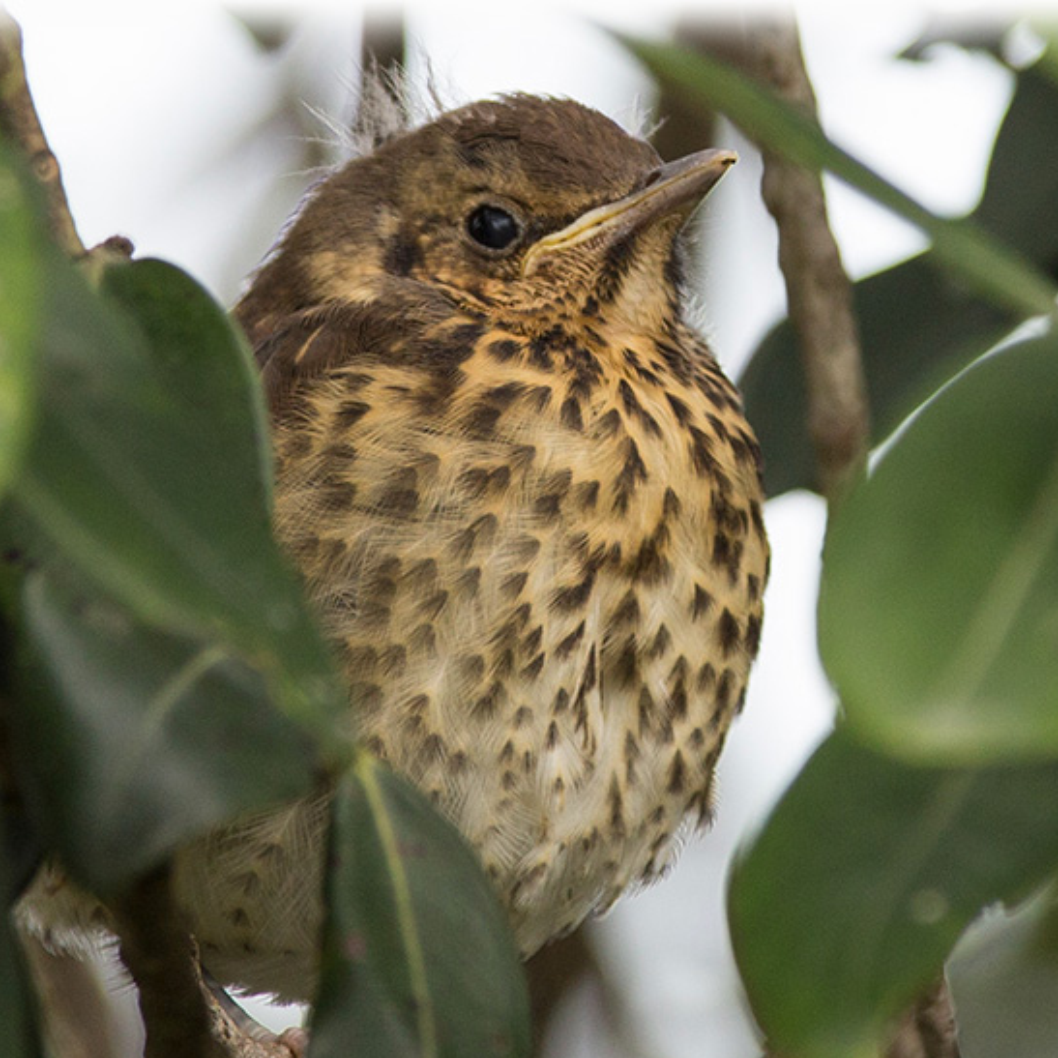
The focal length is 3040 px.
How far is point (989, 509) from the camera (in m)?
0.291
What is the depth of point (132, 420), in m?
0.291
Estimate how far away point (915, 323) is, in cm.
45.5
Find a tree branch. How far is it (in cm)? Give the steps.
Pixel: (811, 275)
Endpoints: (768, 24), (842, 496)
Size in the image = √((842 - 768)² + (496 - 24)²) = 478 px
Physical size ≈ 6.9 cm
Distance = focal length × physical size / size in the image = 3040 × 6.9 / 478 = 43.9 cm
